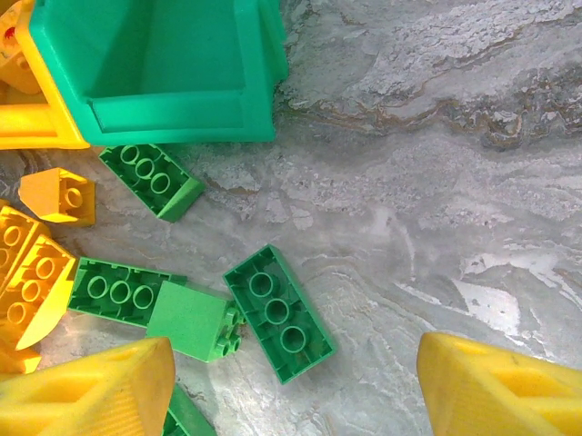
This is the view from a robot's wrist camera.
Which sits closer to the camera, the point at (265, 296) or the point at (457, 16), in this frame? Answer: the point at (265, 296)
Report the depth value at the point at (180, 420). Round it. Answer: around 18 cm
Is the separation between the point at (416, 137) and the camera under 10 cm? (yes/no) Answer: no
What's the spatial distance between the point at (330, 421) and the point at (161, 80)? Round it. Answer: around 24 cm
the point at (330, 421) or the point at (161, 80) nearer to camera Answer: the point at (330, 421)
